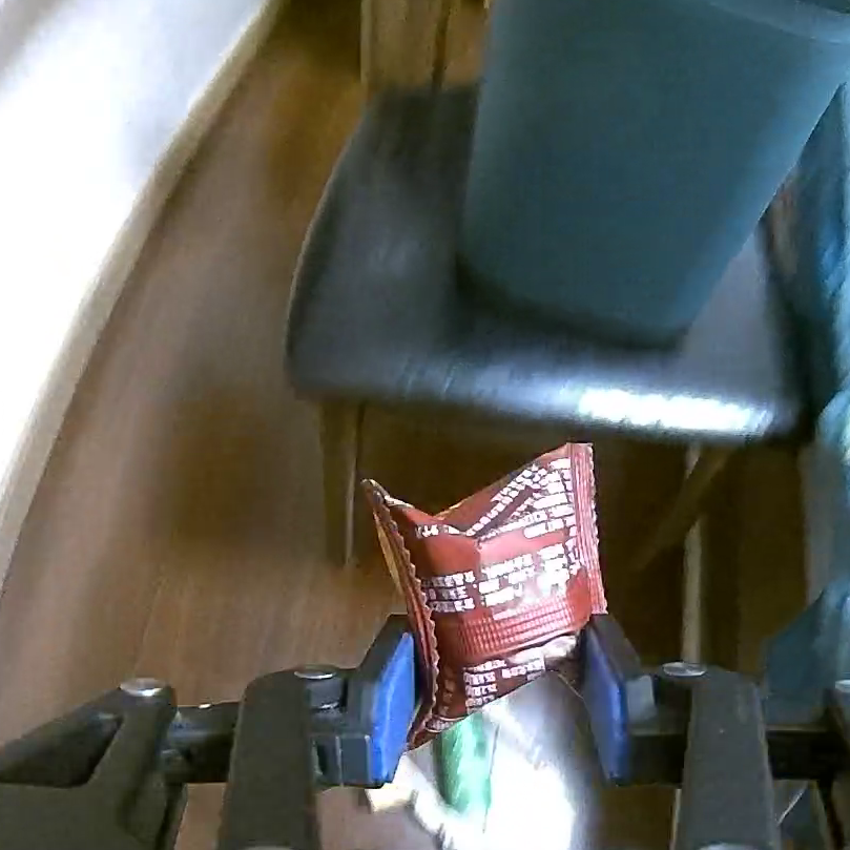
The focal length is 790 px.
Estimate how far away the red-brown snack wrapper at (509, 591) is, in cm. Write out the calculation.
True size ≈ 3.5 cm
Opposite edges: (407, 610), (600, 575)
Apparent size = √((600 − 407)² + (610 − 575)²) = 196 px
Distance = focal length × true size ÷ apparent size = 790 × 3.5 ÷ 196 = 14.1 cm
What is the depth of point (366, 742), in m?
0.095
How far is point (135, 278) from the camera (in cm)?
111.4
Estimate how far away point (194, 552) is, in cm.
93.1
